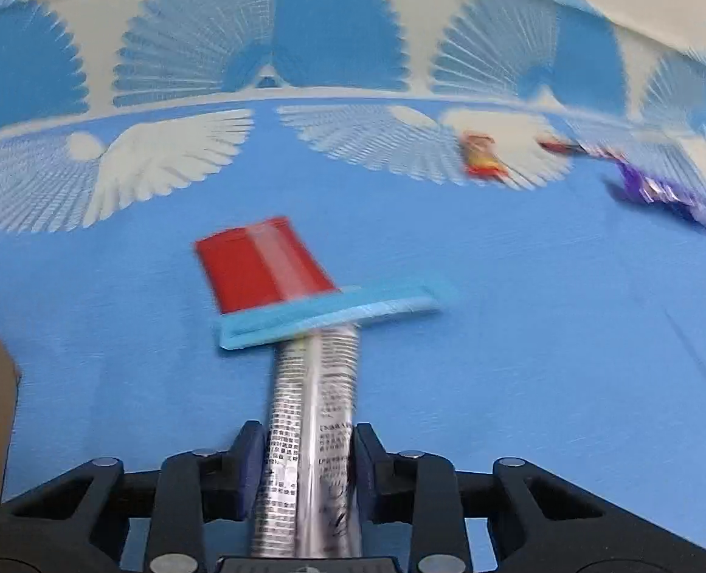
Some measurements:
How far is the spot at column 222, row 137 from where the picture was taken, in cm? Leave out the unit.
36.0
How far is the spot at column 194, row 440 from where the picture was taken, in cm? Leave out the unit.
16.5
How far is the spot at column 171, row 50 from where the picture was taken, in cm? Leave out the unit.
34.7
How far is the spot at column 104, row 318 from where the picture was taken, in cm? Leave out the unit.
21.3
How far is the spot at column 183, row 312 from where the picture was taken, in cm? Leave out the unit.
21.8
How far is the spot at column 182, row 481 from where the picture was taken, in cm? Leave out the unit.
7.7
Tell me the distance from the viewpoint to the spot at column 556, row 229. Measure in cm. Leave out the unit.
28.4
